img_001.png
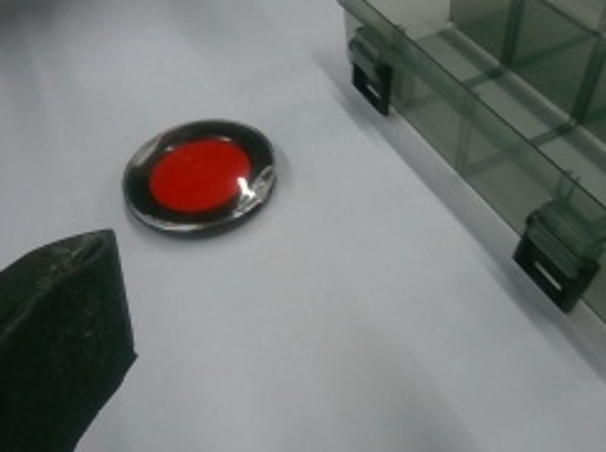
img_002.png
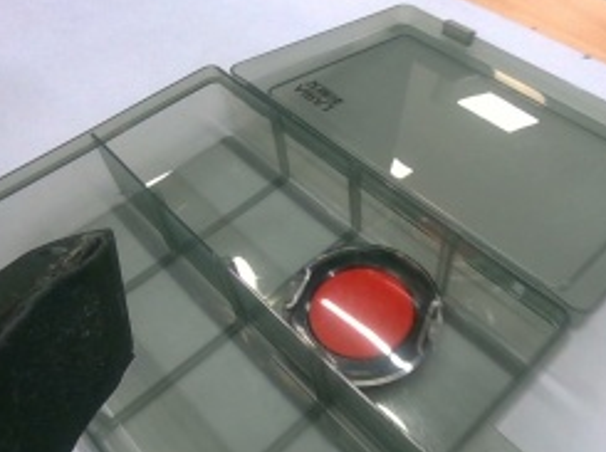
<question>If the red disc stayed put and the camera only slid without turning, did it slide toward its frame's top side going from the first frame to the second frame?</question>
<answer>Yes</answer>
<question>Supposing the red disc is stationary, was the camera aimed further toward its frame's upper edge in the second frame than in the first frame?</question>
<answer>Yes</answer>
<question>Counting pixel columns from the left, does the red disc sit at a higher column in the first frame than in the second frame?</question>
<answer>No</answer>
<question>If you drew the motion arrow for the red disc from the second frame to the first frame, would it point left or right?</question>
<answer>Left</answer>
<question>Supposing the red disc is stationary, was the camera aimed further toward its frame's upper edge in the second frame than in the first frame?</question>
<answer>Yes</answer>
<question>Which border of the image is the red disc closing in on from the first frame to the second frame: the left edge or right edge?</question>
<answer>Right edge</answer>
